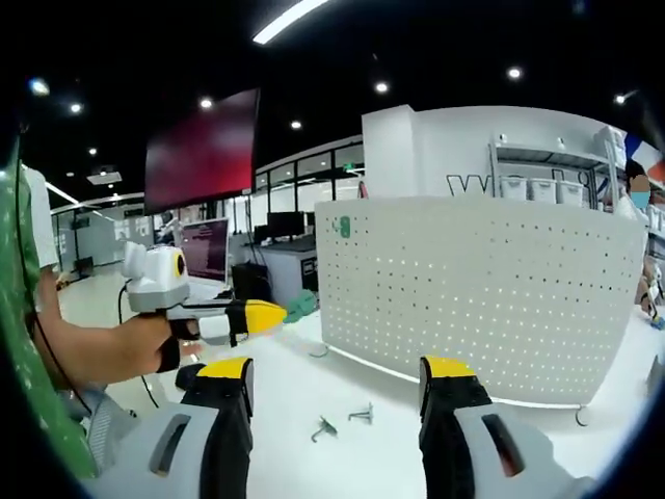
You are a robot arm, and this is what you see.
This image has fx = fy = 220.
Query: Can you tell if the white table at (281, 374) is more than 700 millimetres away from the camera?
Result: nope
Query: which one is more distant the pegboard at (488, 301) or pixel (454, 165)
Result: That's pixel (454, 165).
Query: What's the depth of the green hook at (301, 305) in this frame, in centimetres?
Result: It's about 24 centimetres away.
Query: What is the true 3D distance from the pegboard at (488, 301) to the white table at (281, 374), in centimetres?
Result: Just about 45 centimetres.
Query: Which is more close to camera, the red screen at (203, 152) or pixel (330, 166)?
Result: The red screen at (203, 152) is closest.
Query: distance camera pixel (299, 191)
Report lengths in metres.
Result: Close to 4.63 metres.
